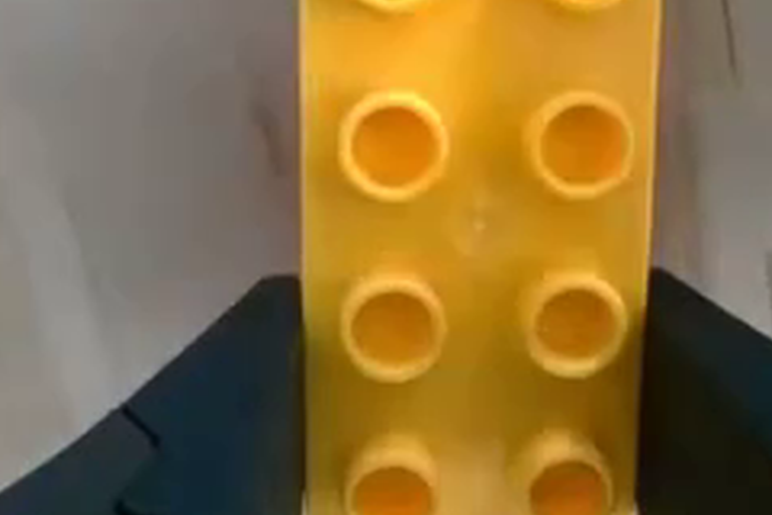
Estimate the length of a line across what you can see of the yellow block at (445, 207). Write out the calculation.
Real size ≈ 3.0 cm
Opposite edges: (300, 207), (651, 207)
Size in pixels = 651 − 300 = 351 px
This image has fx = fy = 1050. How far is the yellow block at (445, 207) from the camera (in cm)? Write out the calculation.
Depth = focal length × real size ÷ size in pixels = 1050 × 3.0 ÷ 351 = 9.0 cm
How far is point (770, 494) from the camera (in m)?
0.068
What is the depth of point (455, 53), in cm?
8.7
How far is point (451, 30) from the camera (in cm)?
8.7
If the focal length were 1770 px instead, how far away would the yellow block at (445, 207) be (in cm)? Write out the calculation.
Depth = focal length × real size ÷ size in pixels = 1770 × 3.0 ÷ 351 = 15.1 cm
